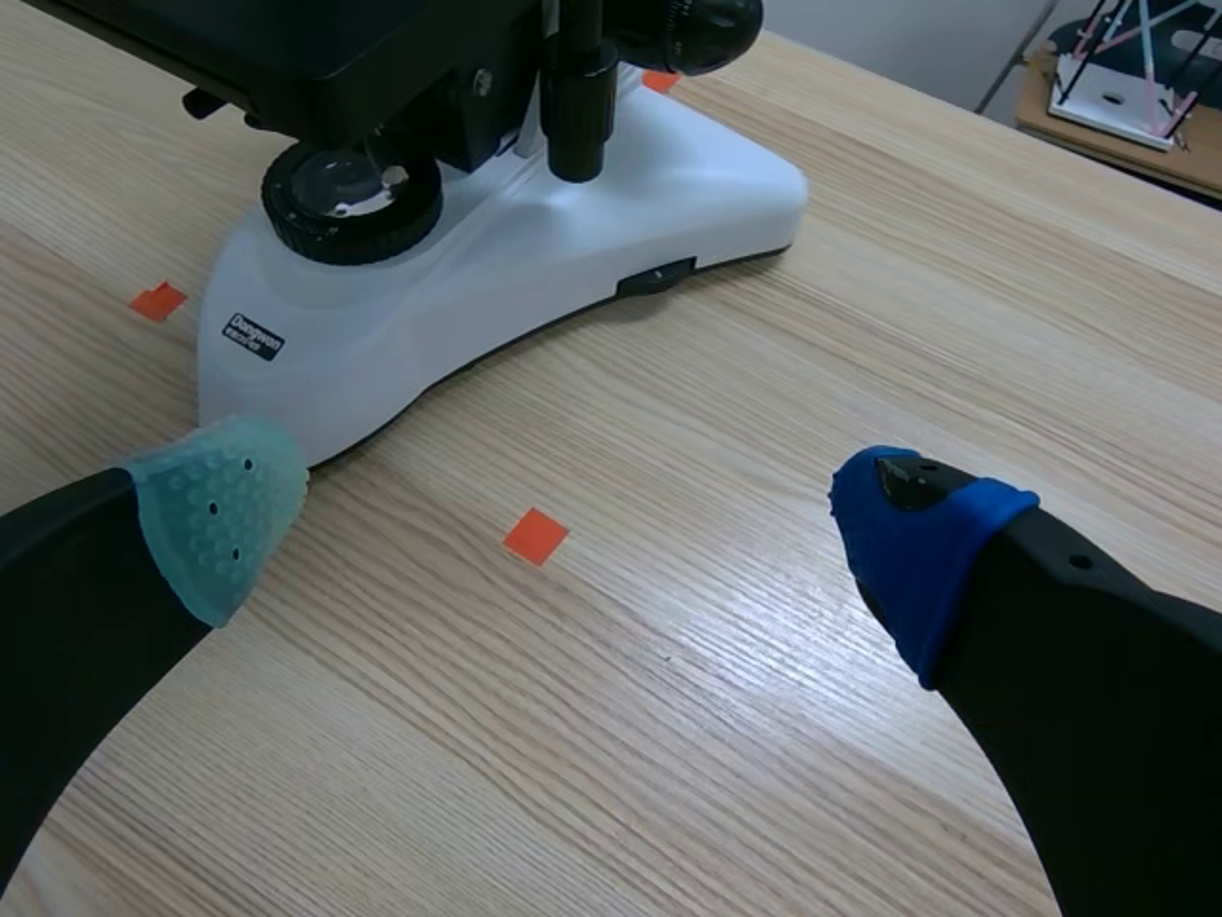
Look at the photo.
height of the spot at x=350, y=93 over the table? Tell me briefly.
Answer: It's 17.6 centimeters up.
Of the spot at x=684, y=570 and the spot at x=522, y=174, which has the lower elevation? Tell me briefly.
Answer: It's the spot at x=684, y=570.
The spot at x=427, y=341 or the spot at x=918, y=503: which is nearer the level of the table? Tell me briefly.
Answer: It's the spot at x=427, y=341.
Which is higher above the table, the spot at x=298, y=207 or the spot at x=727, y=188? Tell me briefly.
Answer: It's the spot at x=298, y=207.
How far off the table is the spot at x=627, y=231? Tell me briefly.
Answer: Its height is 4.7 centimeters.
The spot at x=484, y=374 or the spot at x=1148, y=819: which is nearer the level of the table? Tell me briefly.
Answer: It's the spot at x=484, y=374.
